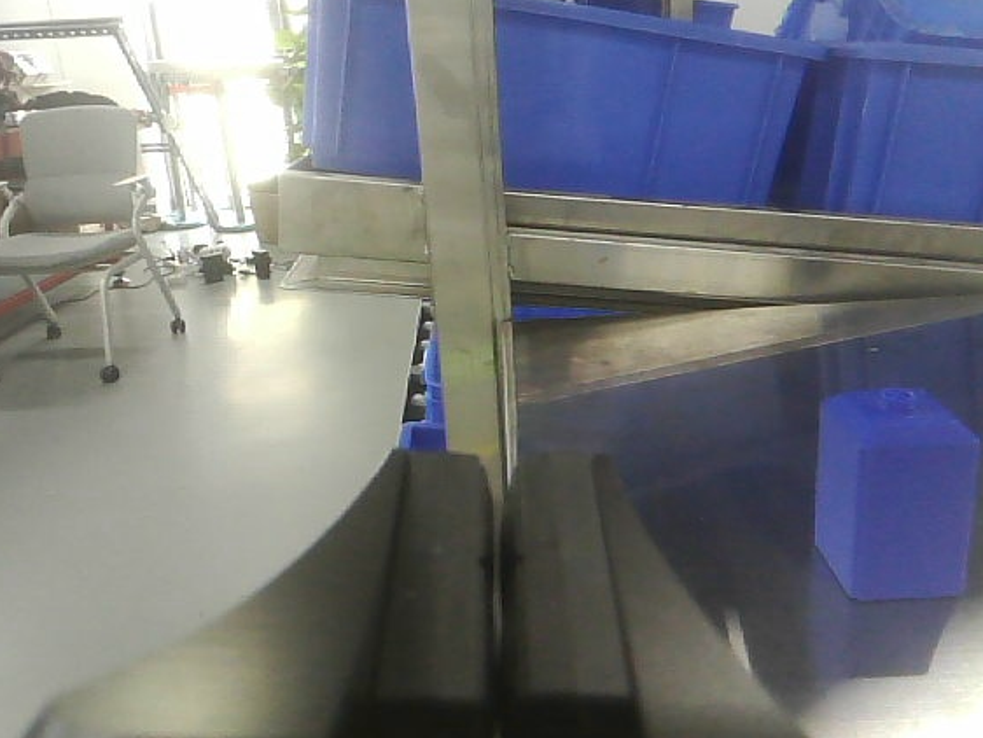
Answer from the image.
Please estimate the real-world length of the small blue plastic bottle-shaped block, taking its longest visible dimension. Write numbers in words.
Eight centimetres.
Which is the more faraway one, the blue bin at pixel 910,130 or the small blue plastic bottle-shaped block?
The blue bin.
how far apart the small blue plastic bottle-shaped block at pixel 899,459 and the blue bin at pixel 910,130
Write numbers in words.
Fifty-three centimetres.
